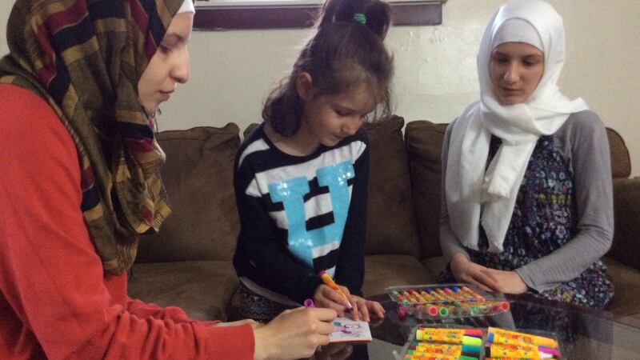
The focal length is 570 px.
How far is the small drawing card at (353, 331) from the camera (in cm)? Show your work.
Opposite edges: (329, 336), (371, 336)
Physical size parallel to the image plane ≈ 7.7 cm
Size in pixels = 371 − 329 = 42 px
Distance from the camera = focal length × physical size / size in pixels = 570 × 7.7 / 42 = 104.5 cm
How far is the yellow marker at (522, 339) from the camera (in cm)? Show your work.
Opposite edges: (488, 334), (557, 342)
Physical size parallel to the image plane ≈ 12.2 cm
Size in pixels = √((557 − 488)² + (342 − 334)²) = 69 px
Distance from the camera = focal length × physical size / size in pixels = 570 × 12.2 / 69 = 100.8 cm
